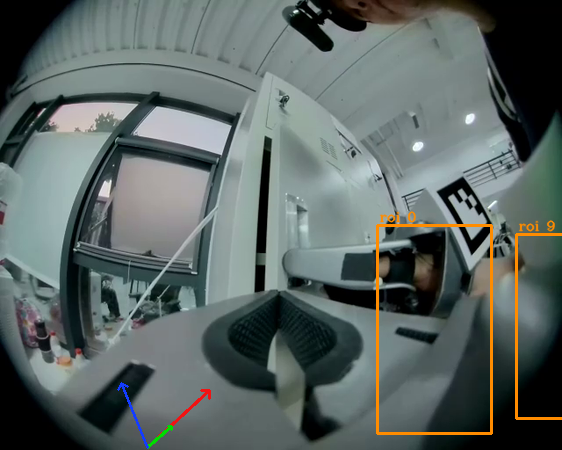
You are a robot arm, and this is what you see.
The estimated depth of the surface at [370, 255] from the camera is 7.5 cm.
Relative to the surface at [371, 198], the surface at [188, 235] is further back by 32.1 cm.
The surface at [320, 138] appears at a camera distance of 35.0 cm.
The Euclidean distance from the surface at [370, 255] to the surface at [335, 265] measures 2.4 cm.
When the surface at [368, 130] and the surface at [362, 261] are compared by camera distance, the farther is the surface at [368, 130].
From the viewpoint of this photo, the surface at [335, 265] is 8.6 cm away.
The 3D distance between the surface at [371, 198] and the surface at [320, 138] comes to 29.2 cm.
